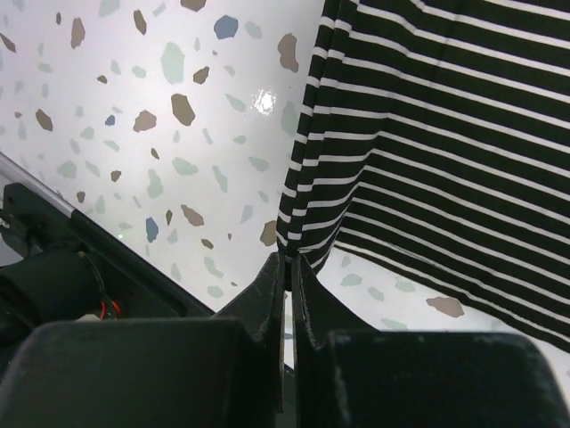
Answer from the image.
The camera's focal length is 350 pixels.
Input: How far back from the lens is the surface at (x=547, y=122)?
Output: 0.155m
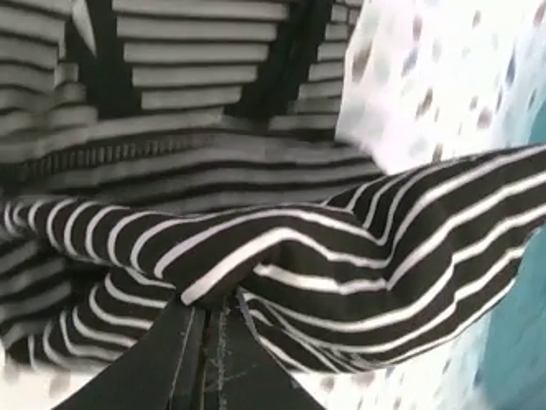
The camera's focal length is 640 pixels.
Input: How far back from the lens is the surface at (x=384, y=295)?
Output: 0.164m
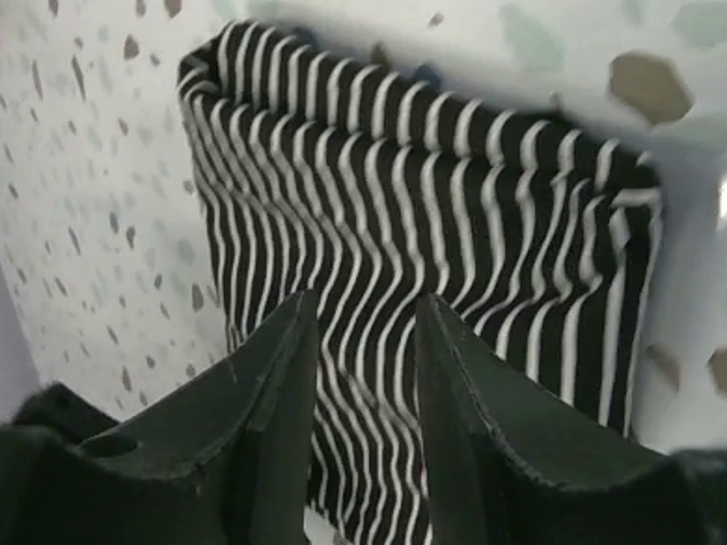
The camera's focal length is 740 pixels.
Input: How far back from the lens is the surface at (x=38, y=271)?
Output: 0.633m
